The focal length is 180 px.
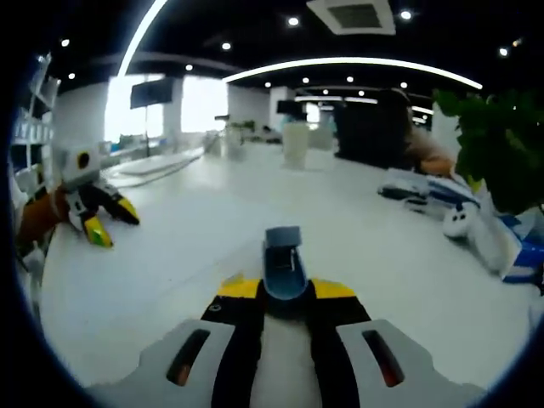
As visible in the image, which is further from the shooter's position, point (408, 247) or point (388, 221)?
point (388, 221)

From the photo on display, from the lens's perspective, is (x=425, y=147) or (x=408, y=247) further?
(x=425, y=147)

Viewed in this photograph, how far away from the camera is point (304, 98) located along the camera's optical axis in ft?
18.196

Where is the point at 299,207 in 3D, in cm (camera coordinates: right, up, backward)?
(2.4, -1.5, -26.2)

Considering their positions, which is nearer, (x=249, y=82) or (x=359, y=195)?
(x=359, y=195)

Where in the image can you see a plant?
(493, 144)

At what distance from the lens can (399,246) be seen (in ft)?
0.558

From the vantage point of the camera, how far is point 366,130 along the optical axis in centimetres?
61.9

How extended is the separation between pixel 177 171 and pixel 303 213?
0.410m

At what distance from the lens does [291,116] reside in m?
4.059

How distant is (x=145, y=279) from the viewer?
110mm

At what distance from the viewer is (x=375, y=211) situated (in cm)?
25.8

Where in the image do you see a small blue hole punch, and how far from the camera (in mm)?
(283, 259), 120 mm

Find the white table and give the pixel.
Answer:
(187, 255)

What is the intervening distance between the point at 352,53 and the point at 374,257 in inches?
177.46

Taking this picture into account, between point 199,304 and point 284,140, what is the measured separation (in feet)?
1.539

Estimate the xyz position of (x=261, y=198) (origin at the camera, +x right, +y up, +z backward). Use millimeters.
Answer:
(-35, -1, -292)

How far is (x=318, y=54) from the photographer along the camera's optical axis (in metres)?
3.276

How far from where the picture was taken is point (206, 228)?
198 mm

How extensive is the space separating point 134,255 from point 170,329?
0.334ft
